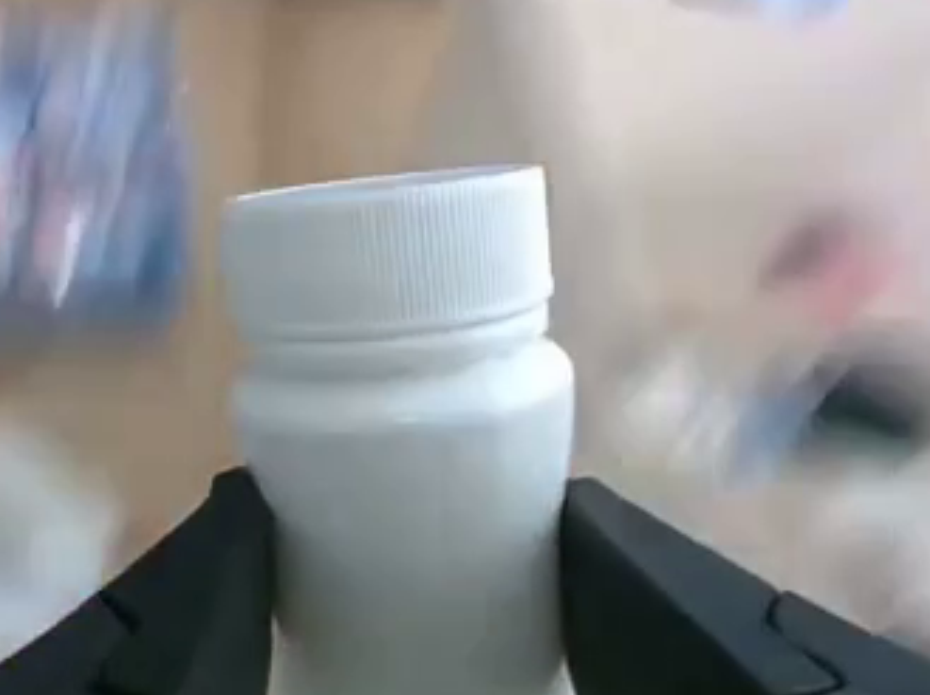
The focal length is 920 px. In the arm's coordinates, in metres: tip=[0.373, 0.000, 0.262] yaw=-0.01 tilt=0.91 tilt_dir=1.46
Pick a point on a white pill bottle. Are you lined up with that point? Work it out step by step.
White pill bottle: pixel (397, 478)
Spot straight below the gripper: (435, 532)
Offset right in the image ~ -0.008 m
Offset up in the image ~ -0.003 m
Image right, in the arm's axes = (cos(yaw), sin(yaw)) = (cos(-0.01), sin(-0.01)) = (1.000, -0.010)
Image up, in the arm's axes = (-sin(yaw), cos(yaw)) = (0.010, 1.000)
Move = offset right * image right + offset up * image up = -0.008 * (1.000, -0.010) + (-0.003) * (0.010, 1.000) = (-0.008, -0.003) m
New position = tip + move = (0.373, 0.000) + (-0.008, -0.003) = (0.365, -0.003) m
Length of the move = sqrt((-0.008)**2 + (-0.003)**2) = 0.009 m
Lined up (within 0.02 m)? 0.009 < 0.02, so yes
